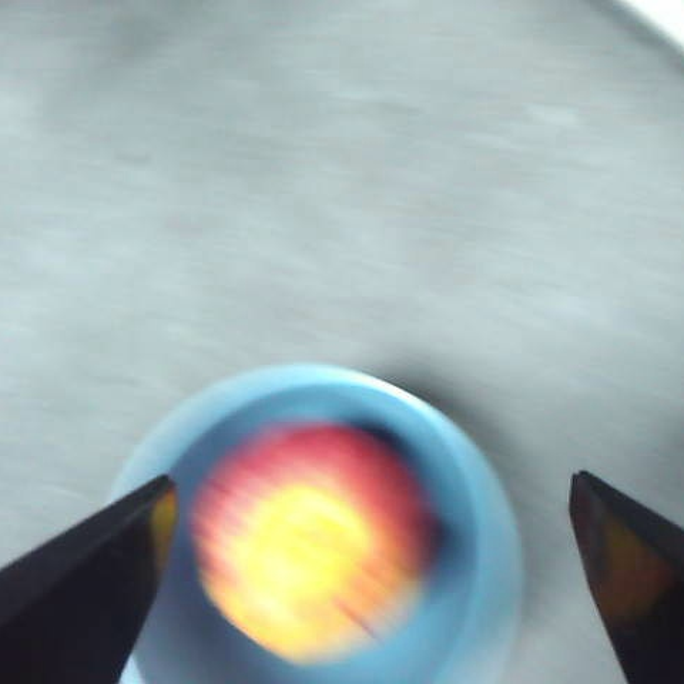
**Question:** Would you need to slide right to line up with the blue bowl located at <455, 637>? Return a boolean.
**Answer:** true

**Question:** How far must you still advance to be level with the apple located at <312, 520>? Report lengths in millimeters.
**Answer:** approximately 54 millimeters

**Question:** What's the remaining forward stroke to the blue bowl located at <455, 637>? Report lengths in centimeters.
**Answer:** approximately 6.1 centimeters

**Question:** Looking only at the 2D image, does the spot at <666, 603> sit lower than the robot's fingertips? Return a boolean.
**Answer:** true

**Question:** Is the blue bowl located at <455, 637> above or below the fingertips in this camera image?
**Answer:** below

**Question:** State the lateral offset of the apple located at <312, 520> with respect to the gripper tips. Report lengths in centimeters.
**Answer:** left by 1.9 centimeters

